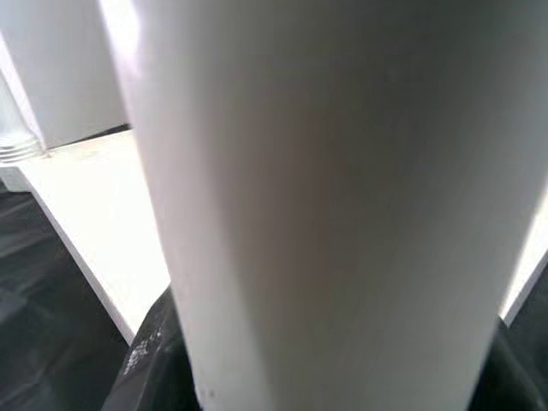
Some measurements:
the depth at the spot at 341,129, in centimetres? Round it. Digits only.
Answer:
4
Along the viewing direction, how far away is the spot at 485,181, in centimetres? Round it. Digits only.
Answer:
5
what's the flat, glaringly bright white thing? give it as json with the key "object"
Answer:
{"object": "ledge"}
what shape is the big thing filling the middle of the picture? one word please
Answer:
cylinder
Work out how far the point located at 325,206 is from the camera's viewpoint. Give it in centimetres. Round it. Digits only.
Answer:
5
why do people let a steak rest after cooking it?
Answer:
resting helps the meat hold onto its juices when you cut it.
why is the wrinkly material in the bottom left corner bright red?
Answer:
it isn't red, the wrinkly material in the bottom left is black.
